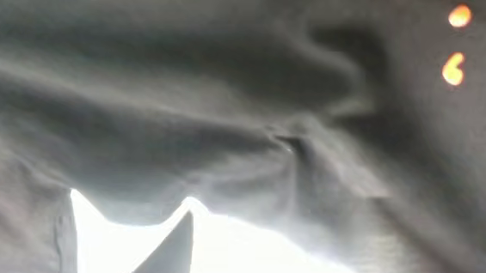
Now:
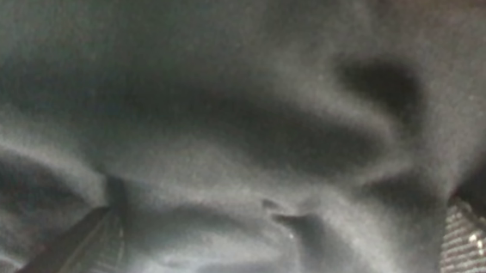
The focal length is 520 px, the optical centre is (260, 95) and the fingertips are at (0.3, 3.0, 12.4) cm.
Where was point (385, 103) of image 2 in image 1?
[351, 56]
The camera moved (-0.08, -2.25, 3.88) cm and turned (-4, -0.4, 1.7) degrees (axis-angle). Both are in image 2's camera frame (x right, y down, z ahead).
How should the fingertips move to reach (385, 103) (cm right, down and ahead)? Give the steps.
Same point in image 1: (351, 56)
Lens distortion: small
Corrected for the turn = (351, 56) rotated by (4, 0.4, -1.7) degrees = (354, 16)
Shift in y = 16 − 103 = -87 px
Pixels from centre = 16 − 95 = -79 px
Depth = (focal length × move down − pixels from centre × move ahead) ÷ shift = (520 × (-2.25) − (-79) × 3.88) ÷ (-87) = (-1170 − (-306.52)) ÷ (-87) = -863.48 ÷ (-87) = 9.9 cm
Right of the camera = (x − centre x) × depth ÷ focal length = (385 − 260) × 9.9 ÷ 520 = 2.4 cm
Down from the camera = (y − centre y) × depth ÷ focal length = (103 − 95) × 9.9 ÷ 520 = 0.2 cm
From the fingertips = (right, down, depth) − fingertips = (2.4, 0.2, 9.9) − (0.3, 3.0, 12.4) = (2.1, -2.8, -2.5) cm
Is that point where the fingertips would close? no
